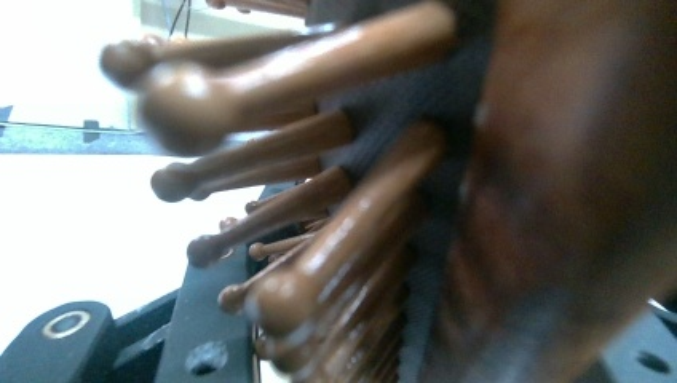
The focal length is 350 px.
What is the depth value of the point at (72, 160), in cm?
28.1 centimeters
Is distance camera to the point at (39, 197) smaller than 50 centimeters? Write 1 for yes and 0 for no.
1
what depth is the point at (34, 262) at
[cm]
20.0 centimeters
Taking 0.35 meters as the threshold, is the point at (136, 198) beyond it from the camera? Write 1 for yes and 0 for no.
0
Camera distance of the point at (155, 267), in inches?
8.9 inches
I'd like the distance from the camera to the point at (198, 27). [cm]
119.2 centimeters
